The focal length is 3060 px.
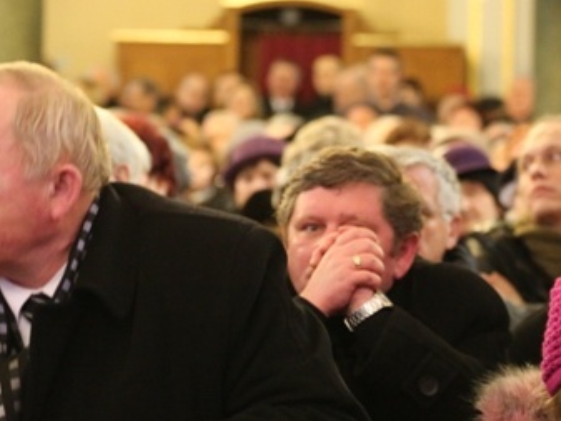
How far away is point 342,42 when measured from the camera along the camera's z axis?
32.1 metres

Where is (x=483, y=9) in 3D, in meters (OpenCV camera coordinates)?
(2.12, -2.10, 31.98)

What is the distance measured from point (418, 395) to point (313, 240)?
527 mm

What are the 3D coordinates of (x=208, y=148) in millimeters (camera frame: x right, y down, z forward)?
(-455, -391, 19460)

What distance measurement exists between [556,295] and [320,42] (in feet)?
83.9

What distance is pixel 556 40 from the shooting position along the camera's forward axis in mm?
25446

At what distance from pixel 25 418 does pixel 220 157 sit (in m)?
12.9

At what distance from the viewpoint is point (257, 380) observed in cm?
570

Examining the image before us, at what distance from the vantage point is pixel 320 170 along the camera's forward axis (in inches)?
305

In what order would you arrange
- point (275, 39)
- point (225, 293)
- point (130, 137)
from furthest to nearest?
point (275, 39) > point (130, 137) > point (225, 293)

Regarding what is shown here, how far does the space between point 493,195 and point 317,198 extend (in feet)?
16.3

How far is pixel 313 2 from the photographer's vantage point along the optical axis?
3195 cm

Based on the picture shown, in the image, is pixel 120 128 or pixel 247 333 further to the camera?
pixel 120 128

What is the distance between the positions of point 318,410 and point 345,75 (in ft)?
56.4

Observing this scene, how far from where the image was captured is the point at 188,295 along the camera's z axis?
573cm

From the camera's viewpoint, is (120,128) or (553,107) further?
(553,107)

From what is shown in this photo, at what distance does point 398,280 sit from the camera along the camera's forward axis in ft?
26.2

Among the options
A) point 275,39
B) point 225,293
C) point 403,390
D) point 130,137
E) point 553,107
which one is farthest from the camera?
point 275,39

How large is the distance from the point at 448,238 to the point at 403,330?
2.24 m

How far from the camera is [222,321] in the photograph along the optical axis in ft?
18.7

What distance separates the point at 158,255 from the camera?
19.0 feet

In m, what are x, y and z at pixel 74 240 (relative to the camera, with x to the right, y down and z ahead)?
(-0.39, 0.06, 5.85)

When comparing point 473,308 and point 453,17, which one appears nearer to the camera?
point 473,308
